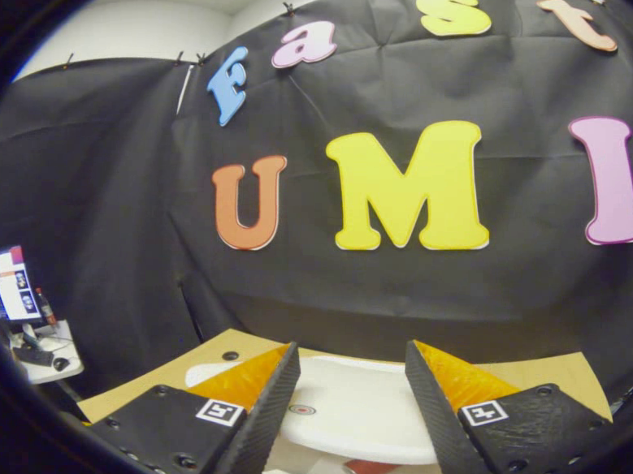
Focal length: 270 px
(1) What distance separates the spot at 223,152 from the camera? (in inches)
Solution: 32.4 in
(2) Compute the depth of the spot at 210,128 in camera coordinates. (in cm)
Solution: 86.3 cm
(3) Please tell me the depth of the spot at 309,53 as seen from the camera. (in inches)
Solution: 24.1 in
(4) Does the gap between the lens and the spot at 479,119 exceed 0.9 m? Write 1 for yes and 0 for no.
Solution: 0
